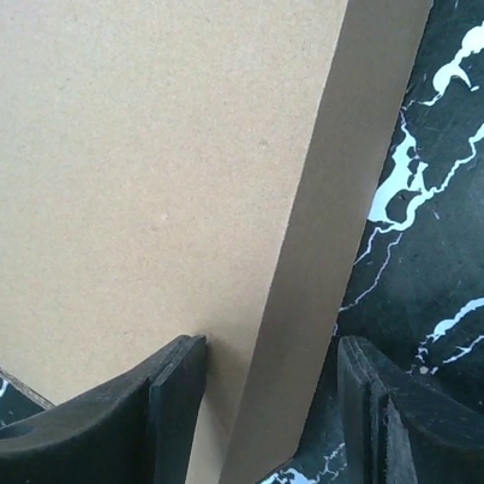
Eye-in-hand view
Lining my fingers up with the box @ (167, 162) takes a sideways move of 1.3 inches left.
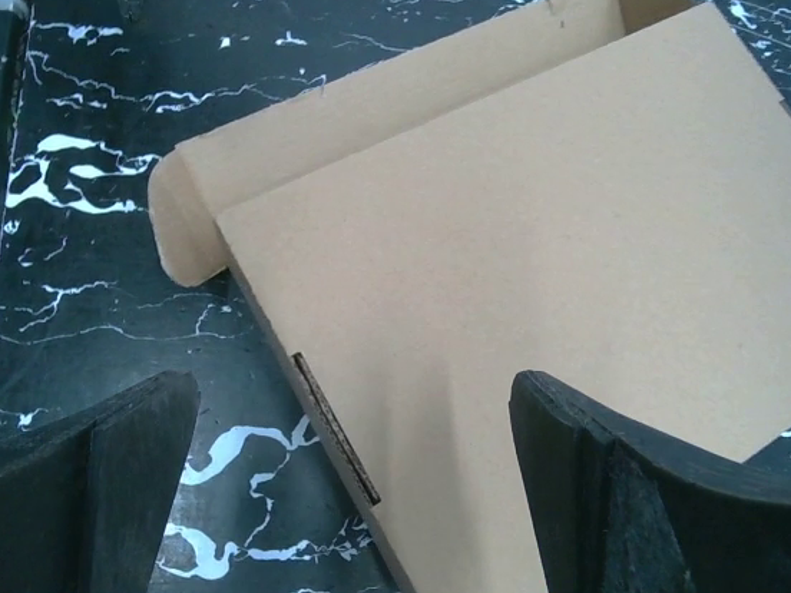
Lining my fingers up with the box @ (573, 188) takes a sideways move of 3.6 inches right.
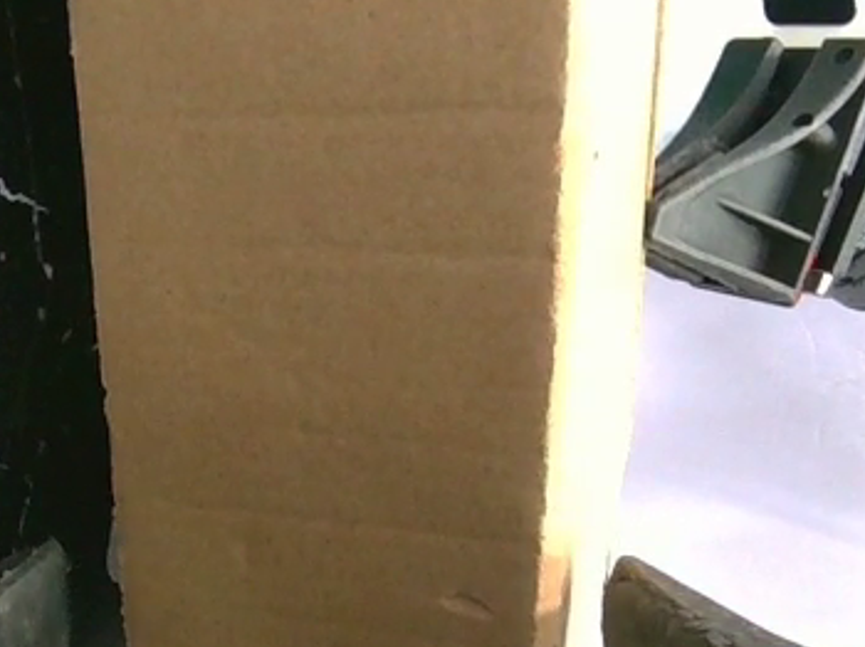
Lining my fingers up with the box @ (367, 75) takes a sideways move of 0.2 inches right.
